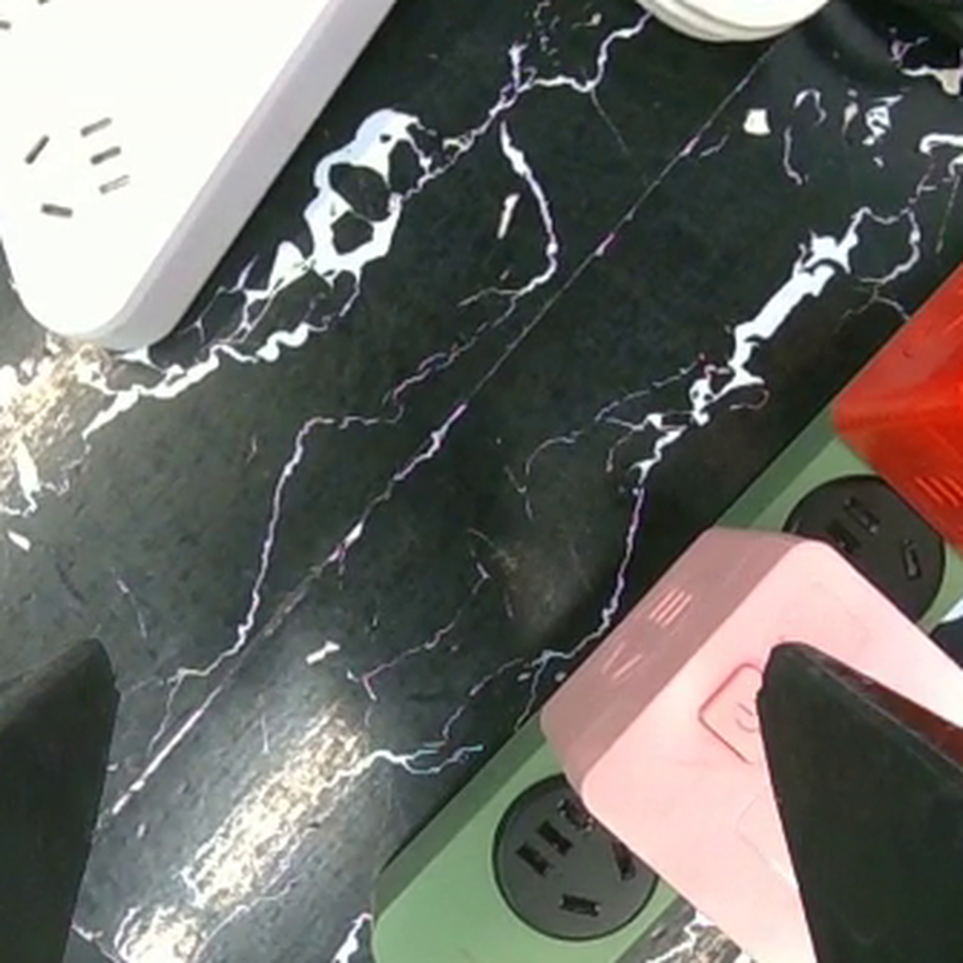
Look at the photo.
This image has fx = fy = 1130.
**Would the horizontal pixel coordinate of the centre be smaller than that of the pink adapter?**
yes

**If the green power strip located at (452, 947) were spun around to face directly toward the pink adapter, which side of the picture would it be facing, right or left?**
right

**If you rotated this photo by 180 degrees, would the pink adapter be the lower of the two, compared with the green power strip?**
yes

